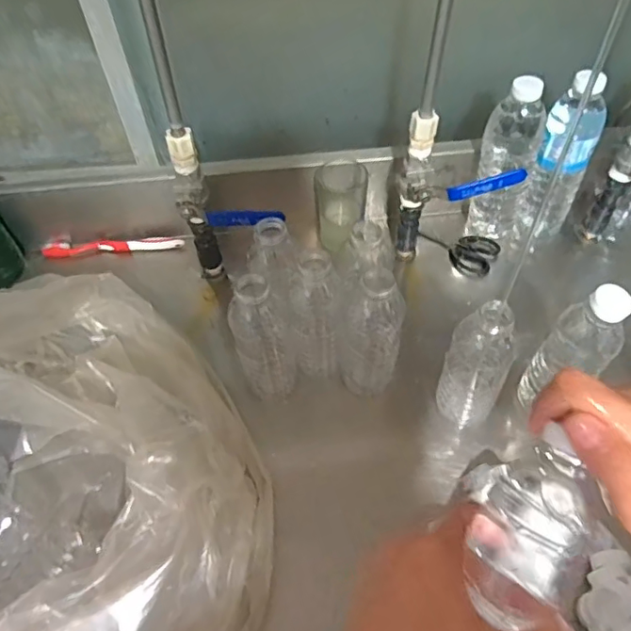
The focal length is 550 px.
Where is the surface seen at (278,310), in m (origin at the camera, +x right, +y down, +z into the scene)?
(-0.035, -0.005, 0.516)

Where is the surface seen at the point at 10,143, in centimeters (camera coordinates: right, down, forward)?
(-42.5, -24.0, 76.6)

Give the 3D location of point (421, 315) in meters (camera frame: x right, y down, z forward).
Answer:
(0.134, -0.001, 0.697)

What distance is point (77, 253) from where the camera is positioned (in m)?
0.746

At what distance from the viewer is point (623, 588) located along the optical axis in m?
0.461

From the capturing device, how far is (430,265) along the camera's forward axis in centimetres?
71.0

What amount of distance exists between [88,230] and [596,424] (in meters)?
0.666

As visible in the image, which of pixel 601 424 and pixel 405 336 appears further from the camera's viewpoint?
pixel 405 336

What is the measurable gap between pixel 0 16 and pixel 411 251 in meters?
0.559

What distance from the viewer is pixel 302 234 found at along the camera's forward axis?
0.740 meters

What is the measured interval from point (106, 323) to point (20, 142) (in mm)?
333

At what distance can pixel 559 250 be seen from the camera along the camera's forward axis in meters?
0.734

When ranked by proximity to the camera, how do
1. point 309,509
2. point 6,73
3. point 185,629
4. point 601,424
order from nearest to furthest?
point 601,424, point 185,629, point 309,509, point 6,73

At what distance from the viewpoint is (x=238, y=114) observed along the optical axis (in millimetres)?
735

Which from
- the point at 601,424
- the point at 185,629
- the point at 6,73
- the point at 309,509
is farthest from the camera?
the point at 6,73

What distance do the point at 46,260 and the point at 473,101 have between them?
60.3 centimetres

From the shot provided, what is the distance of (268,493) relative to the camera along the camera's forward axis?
0.520 m

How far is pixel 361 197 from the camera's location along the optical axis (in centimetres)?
68.9

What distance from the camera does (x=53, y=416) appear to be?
560 mm

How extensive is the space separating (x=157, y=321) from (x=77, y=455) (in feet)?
0.522

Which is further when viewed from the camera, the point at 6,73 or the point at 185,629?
the point at 6,73

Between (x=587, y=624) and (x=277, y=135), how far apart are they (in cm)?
64.9

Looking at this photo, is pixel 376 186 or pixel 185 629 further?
pixel 376 186
